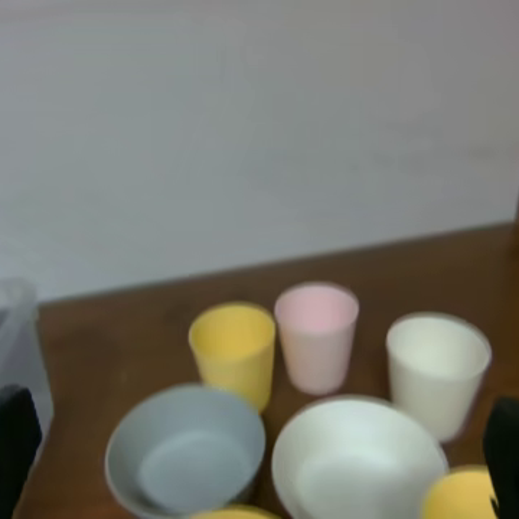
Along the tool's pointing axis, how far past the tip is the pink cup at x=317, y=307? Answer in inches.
The pink cup at x=317, y=307 is 12.7 in ahead.
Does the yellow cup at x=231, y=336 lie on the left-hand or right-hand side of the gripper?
The yellow cup at x=231, y=336? left.
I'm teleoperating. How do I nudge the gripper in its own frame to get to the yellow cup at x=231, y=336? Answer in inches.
Move the gripper 0.9 in left, 7.1 in down and 11.9 in forward.
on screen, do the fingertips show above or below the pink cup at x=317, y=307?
The fingertips appear below the pink cup at x=317, y=307 in the image.
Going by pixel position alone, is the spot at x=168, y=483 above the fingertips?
No.
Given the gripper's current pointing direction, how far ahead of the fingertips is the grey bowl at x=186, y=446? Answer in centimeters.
That'd be 22.2 cm.
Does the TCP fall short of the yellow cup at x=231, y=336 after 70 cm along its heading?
No.
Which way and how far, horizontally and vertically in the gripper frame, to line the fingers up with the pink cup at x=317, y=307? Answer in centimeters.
Aligning the claw with the pink cup at x=317, y=307 in the gripper's frame takes 6.0 cm right and 16.2 cm down.
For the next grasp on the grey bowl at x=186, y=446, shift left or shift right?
The grey bowl at x=186, y=446? left.
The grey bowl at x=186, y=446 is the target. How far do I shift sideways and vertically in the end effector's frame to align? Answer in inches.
To line the gripper up with the grey bowl at x=186, y=446 in its own frame, it should move 2.3 in left and 9.4 in down.
